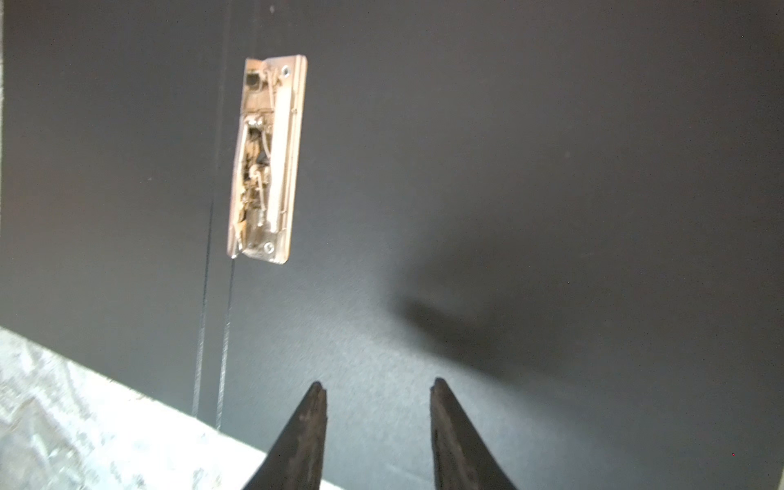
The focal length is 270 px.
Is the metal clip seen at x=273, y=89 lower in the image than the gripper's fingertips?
no
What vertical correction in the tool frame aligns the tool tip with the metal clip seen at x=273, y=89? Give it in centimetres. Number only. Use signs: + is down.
-8.9
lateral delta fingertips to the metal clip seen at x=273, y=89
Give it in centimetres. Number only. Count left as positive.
4.9
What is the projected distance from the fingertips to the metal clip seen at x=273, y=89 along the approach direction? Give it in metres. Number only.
0.099
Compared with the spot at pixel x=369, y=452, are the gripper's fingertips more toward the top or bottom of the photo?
top
